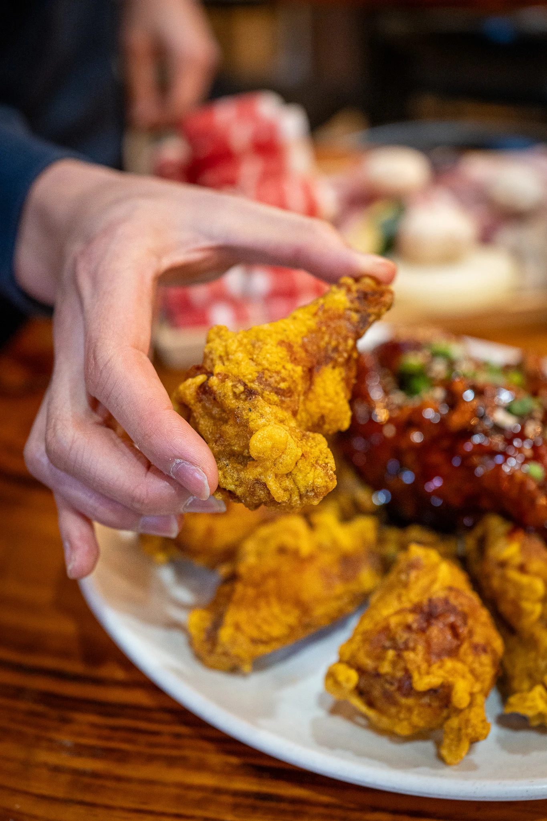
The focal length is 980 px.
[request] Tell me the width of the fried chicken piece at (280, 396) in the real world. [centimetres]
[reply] 5.1 centimetres
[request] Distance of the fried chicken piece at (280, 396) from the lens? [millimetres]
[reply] 310 millimetres
